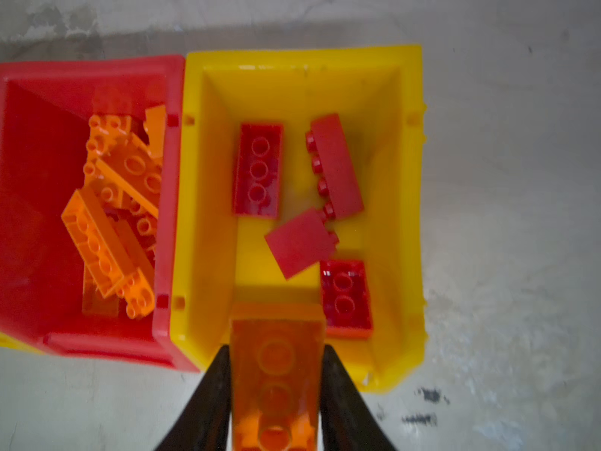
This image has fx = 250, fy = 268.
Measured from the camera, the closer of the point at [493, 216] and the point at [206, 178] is the point at [206, 178].
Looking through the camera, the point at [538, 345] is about one hundred ninety-five millimetres away.
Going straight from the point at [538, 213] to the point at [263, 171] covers one hundred ninety-eight millimetres.
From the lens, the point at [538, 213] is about one hundred ninety-eight millimetres away.
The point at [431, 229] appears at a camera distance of two hundred millimetres.
